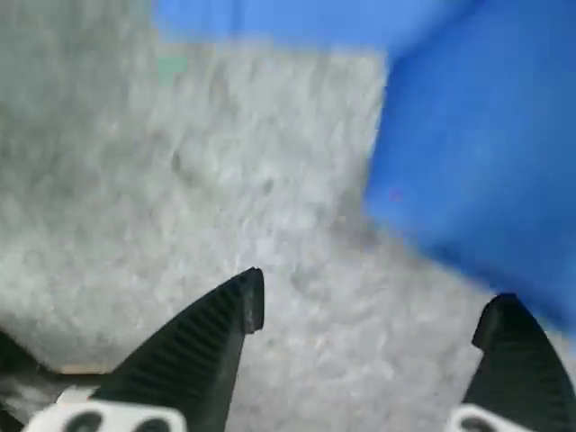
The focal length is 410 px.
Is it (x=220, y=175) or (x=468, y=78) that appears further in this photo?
(x=220, y=175)

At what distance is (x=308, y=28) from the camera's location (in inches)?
5.20

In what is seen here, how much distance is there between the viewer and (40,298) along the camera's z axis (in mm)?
192

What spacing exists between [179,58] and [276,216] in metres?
0.069

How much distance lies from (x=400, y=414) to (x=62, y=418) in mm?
193

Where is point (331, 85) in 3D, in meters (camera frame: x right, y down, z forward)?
(0.017, -0.044, 0.142)

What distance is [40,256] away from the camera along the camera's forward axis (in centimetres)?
18.1

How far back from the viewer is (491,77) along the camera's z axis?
0.440 ft

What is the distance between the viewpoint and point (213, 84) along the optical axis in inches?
5.63

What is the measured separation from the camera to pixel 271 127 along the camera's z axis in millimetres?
149

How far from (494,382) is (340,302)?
0.104 metres

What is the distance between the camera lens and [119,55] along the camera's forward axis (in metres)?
0.140

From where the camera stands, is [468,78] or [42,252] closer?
[468,78]

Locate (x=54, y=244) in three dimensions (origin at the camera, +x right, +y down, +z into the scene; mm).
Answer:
(-99, 14, 177)

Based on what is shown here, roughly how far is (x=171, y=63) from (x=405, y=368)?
17.4cm

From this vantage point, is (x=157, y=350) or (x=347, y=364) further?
(x=347, y=364)

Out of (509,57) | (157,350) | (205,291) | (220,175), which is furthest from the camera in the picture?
(205,291)

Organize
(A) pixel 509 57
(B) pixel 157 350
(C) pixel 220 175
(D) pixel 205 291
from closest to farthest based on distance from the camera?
1. (B) pixel 157 350
2. (A) pixel 509 57
3. (C) pixel 220 175
4. (D) pixel 205 291

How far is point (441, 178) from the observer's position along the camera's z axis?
0.152 m

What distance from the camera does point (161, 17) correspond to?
133 mm

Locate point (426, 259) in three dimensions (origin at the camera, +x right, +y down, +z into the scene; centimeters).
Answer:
(6.0, 2.0, 17.3)

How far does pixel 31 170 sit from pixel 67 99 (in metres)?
0.035

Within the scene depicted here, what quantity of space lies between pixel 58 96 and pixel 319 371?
0.167 meters
